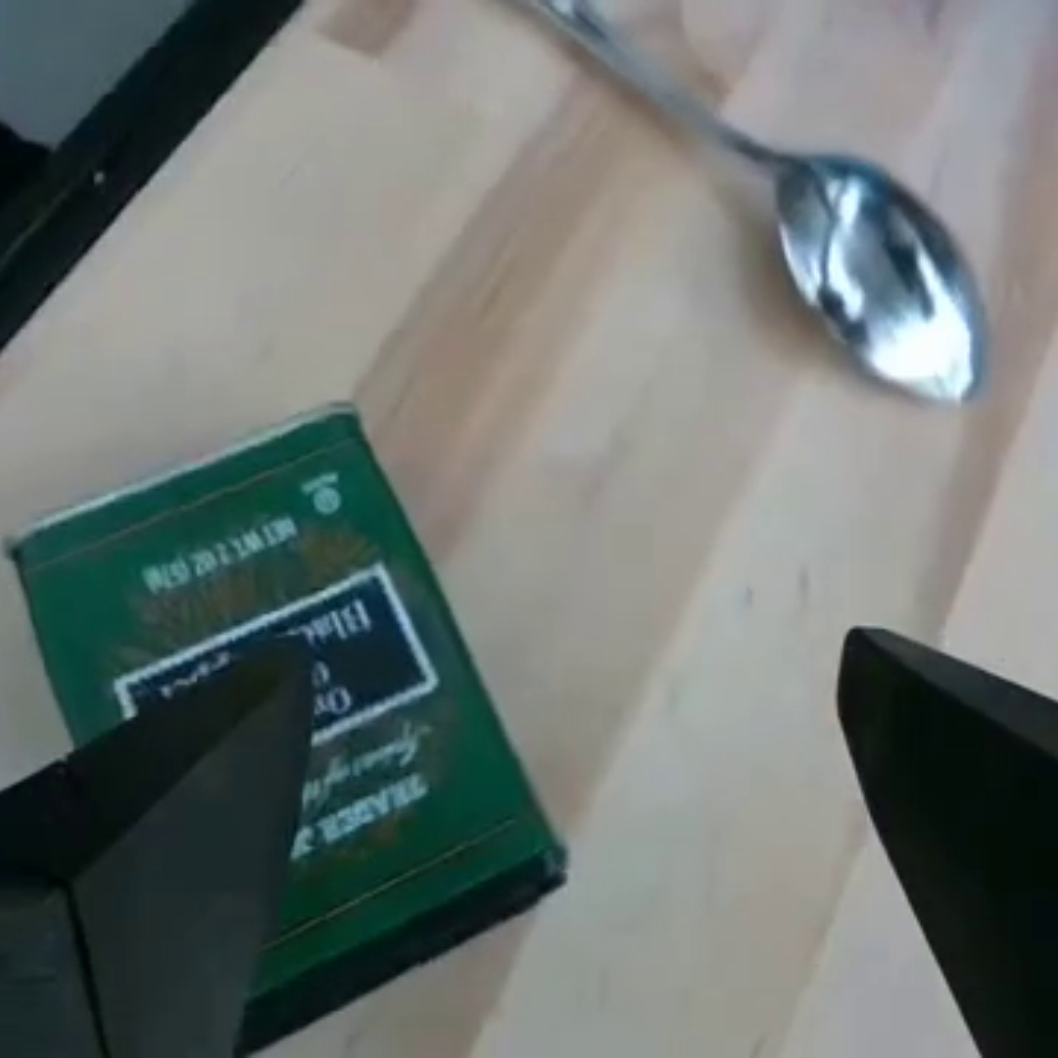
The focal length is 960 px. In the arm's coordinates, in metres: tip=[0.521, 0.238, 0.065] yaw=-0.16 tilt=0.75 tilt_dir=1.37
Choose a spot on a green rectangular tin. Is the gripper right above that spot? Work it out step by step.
Green rectangular tin: at (257, 545)
Where the gripper would land: (553, 773)
Gap right in the picture ≈ -0.048 m
Gap up in the picture ≈ 0.029 m
Picture right, in the arm's axes = (cos(yaw), sin(yaw)) = (cos(-0.16), sin(-0.16)) = (0.987, -0.159)
Picture up, in the arm's axes = (-sin(yaw), cos(yaw)) = (0.159, 0.987)
Move = gap right × picture right + gap up × picture up = -0.048 × (0.987, -0.159) + 0.029 × (0.159, 0.987) = (-0.043, 0.036) m
Goal = tip + move = (0.521, 0.238) + (-0.043, 0.036) = (0.478, 0.274) m
Distance to move = √((-0.043)² + 0.036²) = 0.056 m
Lined up (within 0.02 m)? 0.056 ≥ 0.02, so no
